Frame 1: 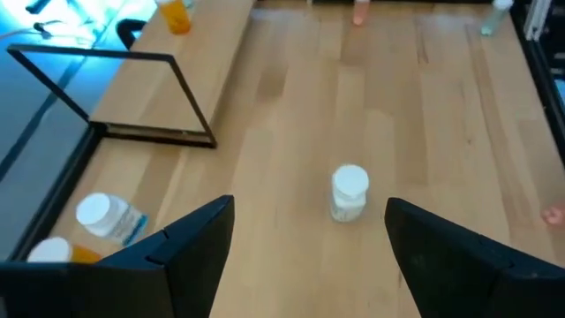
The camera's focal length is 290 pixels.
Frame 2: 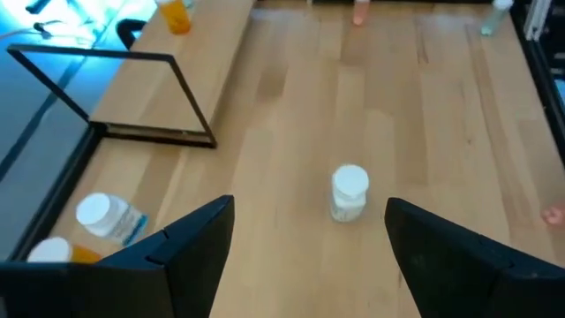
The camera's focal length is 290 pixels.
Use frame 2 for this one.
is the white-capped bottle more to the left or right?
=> Left
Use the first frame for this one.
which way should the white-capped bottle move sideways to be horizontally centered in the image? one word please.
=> Right
